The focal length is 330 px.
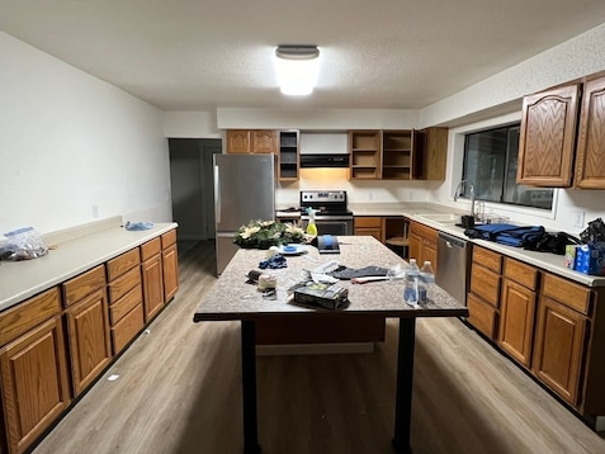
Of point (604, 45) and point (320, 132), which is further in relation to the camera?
point (320, 132)

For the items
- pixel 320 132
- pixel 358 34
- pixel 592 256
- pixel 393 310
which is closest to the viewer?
pixel 393 310

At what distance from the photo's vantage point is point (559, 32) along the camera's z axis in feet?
6.84

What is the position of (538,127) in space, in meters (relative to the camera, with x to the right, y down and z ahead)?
(1.76, -0.75, 2.40)

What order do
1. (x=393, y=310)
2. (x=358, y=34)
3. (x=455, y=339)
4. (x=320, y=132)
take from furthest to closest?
(x=320, y=132), (x=455, y=339), (x=358, y=34), (x=393, y=310)

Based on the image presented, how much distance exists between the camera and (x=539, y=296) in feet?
7.06

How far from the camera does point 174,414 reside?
201 cm

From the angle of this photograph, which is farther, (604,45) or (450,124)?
(450,124)

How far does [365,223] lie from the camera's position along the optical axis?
461cm

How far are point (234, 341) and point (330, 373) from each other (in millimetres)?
928

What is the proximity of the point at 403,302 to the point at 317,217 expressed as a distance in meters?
3.10

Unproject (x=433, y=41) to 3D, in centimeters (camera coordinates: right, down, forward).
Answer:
(92, -131, 225)

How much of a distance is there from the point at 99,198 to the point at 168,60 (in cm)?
155

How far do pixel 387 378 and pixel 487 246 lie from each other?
52.6 inches

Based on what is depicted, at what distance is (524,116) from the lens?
8.32ft

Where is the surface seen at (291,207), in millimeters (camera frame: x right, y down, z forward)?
(-166, -312, 4996)

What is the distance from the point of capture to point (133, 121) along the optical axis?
4.00 meters

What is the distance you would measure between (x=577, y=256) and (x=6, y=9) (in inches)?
141

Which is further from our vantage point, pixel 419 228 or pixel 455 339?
pixel 419 228

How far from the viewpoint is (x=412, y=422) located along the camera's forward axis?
6.31ft

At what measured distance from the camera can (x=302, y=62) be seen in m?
2.48

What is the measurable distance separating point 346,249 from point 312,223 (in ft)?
1.35

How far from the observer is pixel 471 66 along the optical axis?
2786mm
